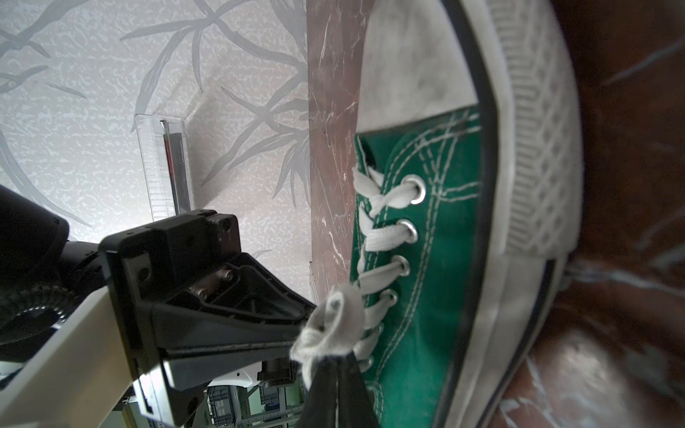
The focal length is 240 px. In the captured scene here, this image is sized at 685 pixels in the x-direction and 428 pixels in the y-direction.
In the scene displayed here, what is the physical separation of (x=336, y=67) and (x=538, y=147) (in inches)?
12.29

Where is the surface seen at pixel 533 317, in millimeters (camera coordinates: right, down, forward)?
(58, 28, 70)

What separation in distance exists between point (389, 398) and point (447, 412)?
0.04 meters

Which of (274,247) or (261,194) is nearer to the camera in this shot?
(261,194)

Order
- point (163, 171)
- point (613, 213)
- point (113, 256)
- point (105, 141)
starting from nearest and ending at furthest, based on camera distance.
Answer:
point (613, 213) < point (113, 256) < point (163, 171) < point (105, 141)

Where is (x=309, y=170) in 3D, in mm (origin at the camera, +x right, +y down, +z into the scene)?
(-75, -127, 733)

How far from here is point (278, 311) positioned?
0.14 m

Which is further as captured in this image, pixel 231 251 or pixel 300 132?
pixel 300 132

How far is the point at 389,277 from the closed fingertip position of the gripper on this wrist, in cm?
3.6

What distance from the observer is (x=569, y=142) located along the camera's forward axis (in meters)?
0.06

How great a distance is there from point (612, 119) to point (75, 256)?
257 millimetres

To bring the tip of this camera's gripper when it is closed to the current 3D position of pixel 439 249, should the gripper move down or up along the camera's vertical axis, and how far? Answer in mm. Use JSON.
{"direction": "up", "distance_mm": 40}

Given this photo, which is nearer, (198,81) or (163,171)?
(163,171)

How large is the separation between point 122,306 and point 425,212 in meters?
0.15

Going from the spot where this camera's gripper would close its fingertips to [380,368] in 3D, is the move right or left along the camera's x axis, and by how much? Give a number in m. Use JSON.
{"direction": "right", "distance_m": 0.025}

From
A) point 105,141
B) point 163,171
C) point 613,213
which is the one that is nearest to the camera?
point 613,213

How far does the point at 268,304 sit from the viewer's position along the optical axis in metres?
0.15

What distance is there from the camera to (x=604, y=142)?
0.197 feet

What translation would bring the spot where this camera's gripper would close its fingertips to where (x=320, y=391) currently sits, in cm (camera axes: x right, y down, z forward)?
(-0.3, -0.4, -2.6)

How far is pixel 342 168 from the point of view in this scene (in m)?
0.32

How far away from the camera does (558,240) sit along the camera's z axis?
2.43 inches

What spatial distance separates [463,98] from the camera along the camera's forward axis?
2.49 inches

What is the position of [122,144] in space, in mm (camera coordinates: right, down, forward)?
(-541, -172, 618)

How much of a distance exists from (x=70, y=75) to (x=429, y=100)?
2.786 feet

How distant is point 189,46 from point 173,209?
0.38m

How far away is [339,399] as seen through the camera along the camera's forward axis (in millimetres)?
68

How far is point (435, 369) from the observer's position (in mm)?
89
